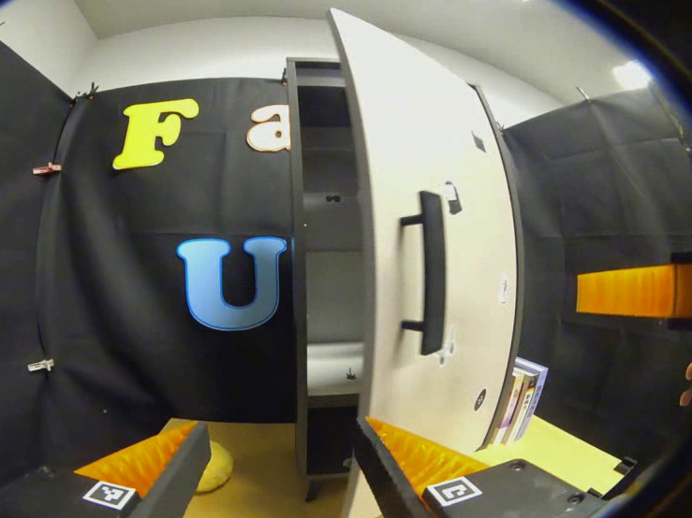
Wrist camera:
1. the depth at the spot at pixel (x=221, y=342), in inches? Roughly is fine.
30 in
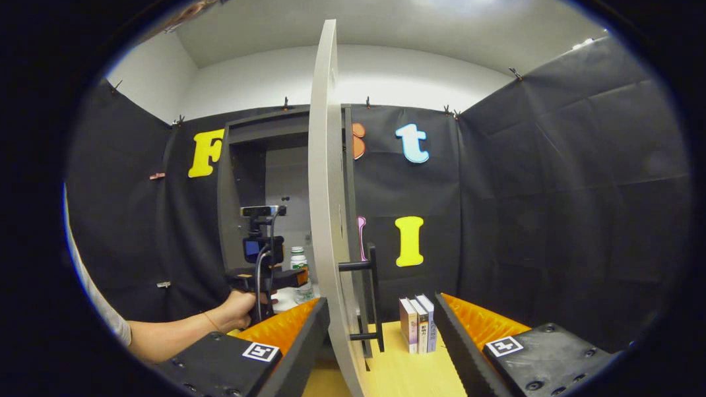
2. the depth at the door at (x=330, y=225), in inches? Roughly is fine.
6 in
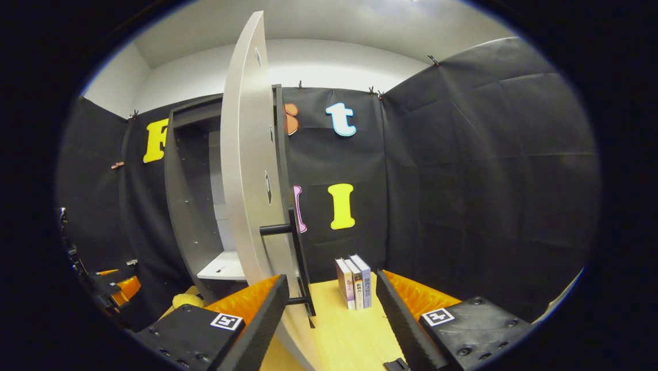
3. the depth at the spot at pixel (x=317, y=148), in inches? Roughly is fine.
42 in
